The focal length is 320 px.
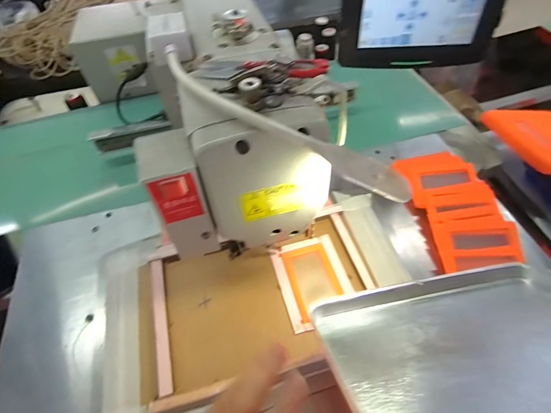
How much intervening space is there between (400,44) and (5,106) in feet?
3.275

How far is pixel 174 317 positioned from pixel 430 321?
0.298 metres

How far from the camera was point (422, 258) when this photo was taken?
454mm

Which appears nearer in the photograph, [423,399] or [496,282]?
[423,399]

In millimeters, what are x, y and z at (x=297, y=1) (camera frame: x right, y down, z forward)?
(81, -754, 1175)

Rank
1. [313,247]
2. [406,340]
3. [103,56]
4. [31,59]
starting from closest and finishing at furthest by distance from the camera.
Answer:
[406,340]
[313,247]
[103,56]
[31,59]

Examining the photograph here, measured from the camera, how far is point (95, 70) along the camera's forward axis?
653 millimetres

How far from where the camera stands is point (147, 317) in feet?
1.350

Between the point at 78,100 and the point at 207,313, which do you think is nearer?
the point at 207,313

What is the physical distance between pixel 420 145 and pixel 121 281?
0.571 metres

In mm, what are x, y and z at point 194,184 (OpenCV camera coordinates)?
(-65, -17, 258)

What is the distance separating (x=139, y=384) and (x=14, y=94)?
0.906 meters

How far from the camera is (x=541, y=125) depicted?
2.167 feet

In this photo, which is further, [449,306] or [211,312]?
[211,312]

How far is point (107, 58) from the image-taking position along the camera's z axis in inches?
25.61

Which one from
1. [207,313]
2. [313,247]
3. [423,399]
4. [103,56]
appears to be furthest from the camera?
[103,56]

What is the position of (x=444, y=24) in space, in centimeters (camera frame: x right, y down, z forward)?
(22.2, -24.0, 42.1)

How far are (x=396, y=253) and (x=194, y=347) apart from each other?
300mm

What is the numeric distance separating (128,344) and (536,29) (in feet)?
4.556

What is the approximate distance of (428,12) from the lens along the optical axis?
41.1 centimetres

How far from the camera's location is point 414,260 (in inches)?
17.68

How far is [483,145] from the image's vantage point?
73.8 cm

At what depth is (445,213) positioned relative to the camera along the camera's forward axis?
46.1cm
